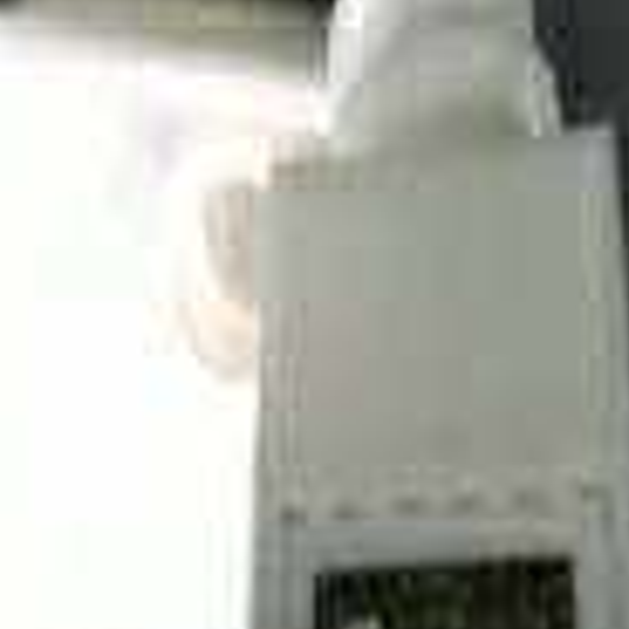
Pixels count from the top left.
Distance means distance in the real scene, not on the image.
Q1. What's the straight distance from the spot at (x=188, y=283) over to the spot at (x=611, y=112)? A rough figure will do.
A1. Approximately 4 in.

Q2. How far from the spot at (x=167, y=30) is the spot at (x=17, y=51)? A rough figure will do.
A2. Approximately 1 in.

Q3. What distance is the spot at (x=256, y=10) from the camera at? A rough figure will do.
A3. Approximately 9 in.

